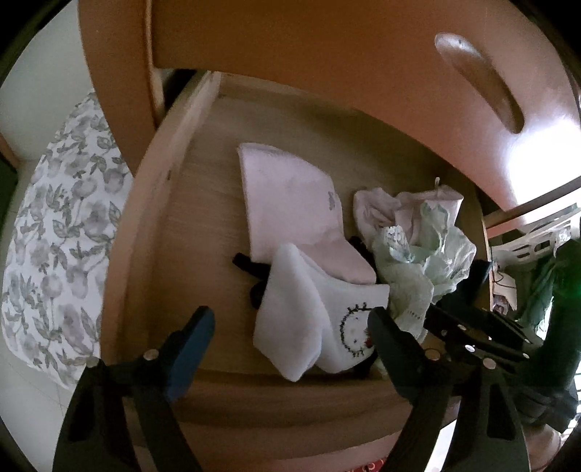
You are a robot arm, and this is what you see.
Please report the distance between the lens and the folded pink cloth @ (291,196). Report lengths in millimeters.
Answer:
I'd estimate 162 mm.
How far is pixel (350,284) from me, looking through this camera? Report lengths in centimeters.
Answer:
Roughly 13.6 cm.
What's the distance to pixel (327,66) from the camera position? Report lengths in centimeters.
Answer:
Around 8.5 cm.
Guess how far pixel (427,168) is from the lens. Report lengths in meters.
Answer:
It's about 0.281 m away.
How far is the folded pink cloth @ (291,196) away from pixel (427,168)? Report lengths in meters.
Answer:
roughly 0.259 m
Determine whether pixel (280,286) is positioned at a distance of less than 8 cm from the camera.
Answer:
No
